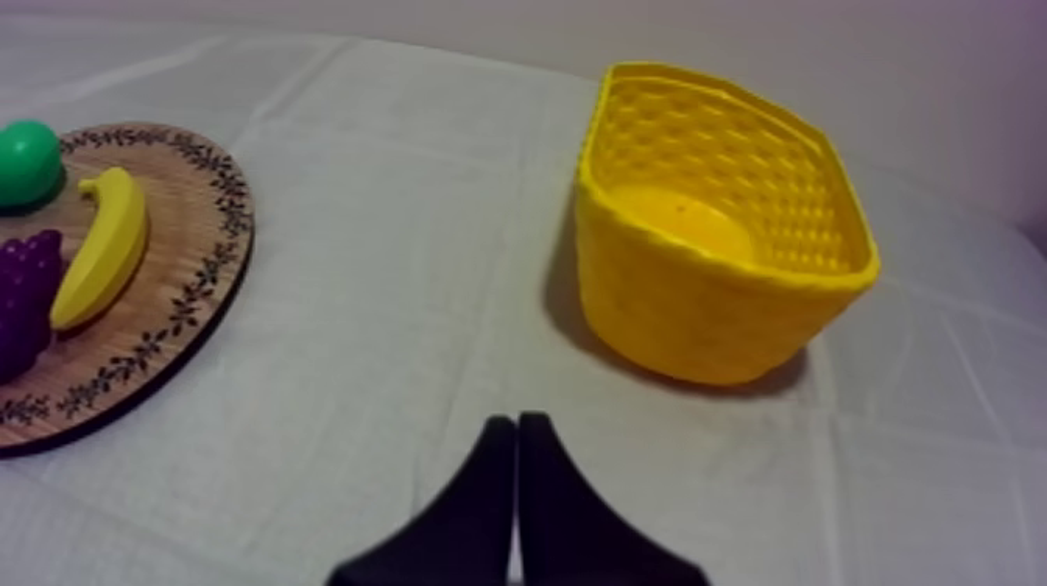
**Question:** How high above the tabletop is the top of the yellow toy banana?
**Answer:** Approx. 3.7 cm

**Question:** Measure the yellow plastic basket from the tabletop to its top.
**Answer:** Approx. 10.7 cm

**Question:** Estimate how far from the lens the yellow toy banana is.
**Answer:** Approx. 29.2 cm

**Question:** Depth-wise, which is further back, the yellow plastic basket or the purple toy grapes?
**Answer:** The yellow plastic basket

